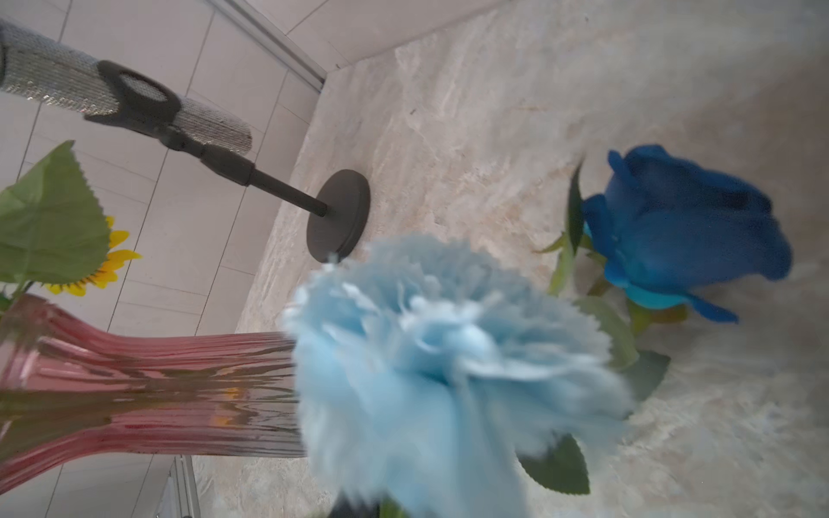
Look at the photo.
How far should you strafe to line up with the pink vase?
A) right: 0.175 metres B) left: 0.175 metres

B

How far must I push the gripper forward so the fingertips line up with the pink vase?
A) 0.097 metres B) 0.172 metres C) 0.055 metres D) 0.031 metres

C

